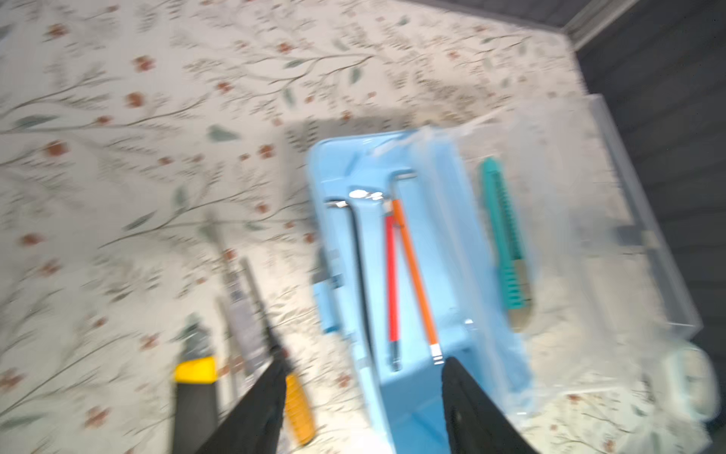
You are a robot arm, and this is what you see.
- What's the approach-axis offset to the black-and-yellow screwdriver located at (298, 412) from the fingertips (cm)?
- 6.8 centimetres
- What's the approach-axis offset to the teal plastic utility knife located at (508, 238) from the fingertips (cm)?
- 15.0 centimetres
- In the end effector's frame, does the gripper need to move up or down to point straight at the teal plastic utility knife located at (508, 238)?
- down
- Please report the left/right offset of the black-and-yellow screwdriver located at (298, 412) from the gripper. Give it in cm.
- left: 5.4 centimetres
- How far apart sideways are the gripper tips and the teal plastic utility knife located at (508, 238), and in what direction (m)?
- right: 0.140 metres
